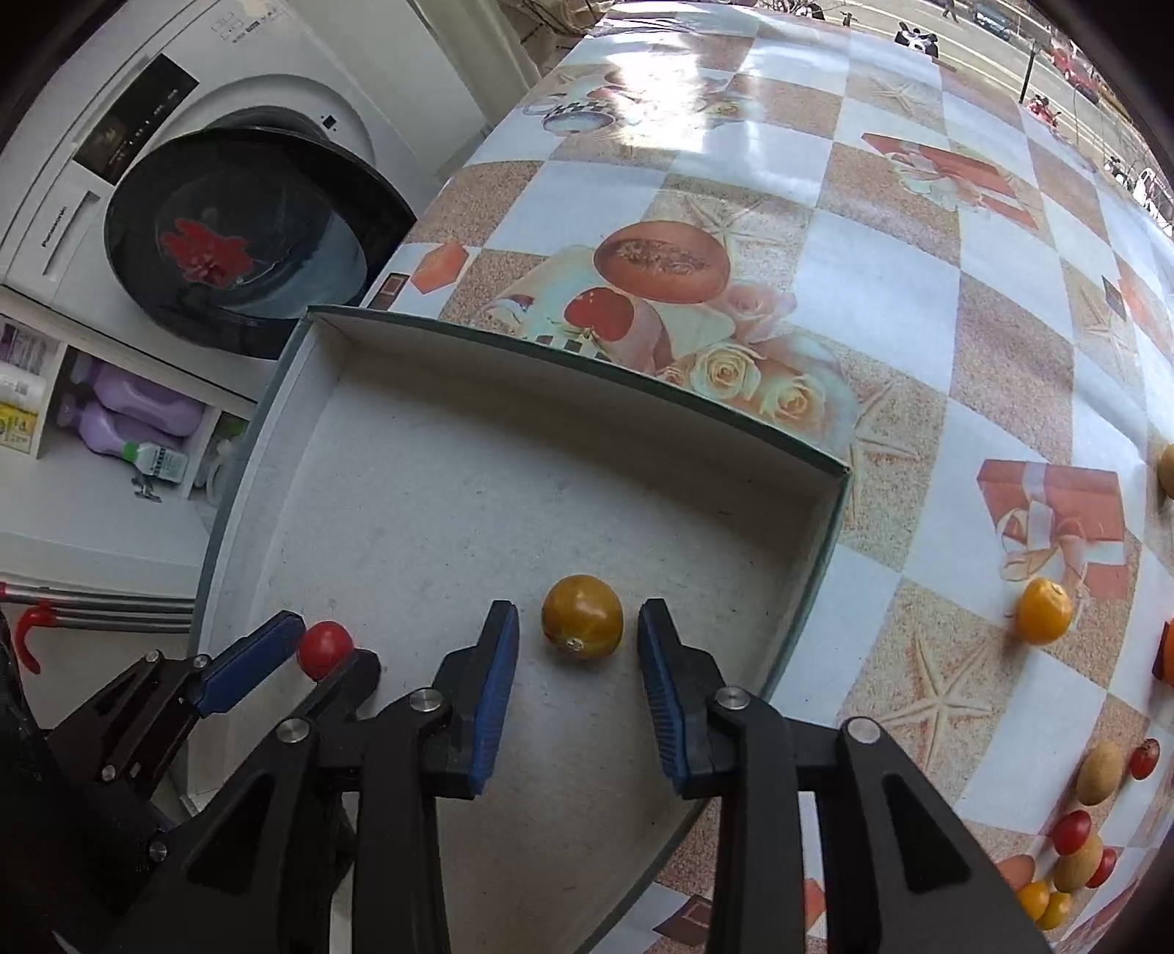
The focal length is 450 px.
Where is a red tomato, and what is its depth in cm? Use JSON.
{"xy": [328, 643], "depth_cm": 13.9}
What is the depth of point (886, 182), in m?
0.127
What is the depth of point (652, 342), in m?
0.146
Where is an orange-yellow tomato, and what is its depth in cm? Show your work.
Position in the image: (580, 607)
Edges: (582, 574), (582, 657)
Size in pixels = 657 - 574 = 83 px
Real size: about 2.2 cm
Depth = focal length * real size / size in pixels = 450 * 2.2 / 83 = 11.9 cm
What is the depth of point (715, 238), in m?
0.146
